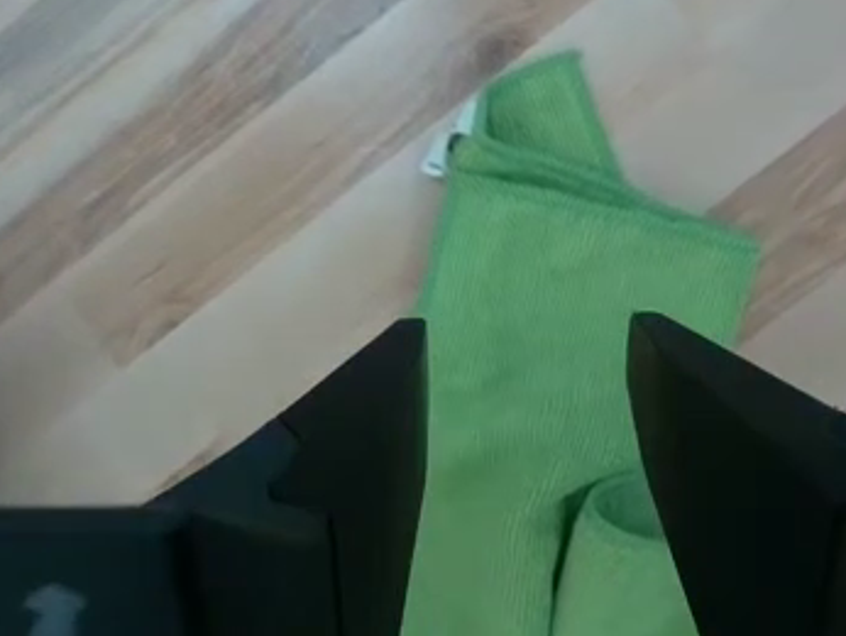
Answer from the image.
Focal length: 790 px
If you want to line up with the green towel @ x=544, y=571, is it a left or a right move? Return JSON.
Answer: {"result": "right"}
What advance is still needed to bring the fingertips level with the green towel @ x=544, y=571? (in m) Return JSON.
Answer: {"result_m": 0.111}
